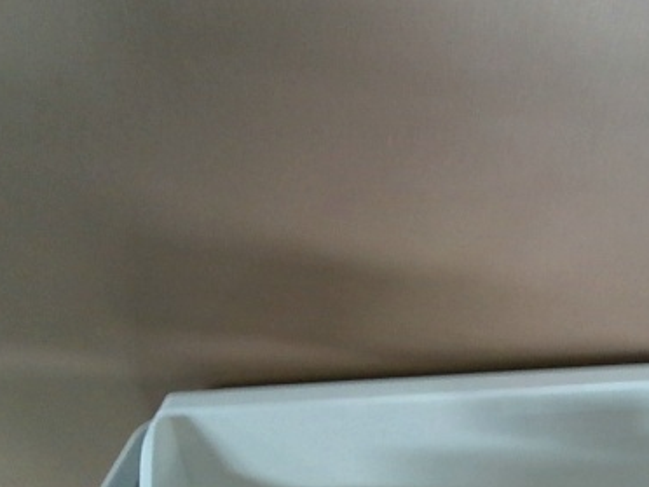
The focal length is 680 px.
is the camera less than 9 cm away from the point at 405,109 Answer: No.
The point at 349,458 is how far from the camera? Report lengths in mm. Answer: 262
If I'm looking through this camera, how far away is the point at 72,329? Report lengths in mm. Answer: 274
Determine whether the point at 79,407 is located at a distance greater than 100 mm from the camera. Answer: Yes.
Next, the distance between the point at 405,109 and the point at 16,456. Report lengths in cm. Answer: 22.8
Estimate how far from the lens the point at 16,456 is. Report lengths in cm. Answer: 30.8
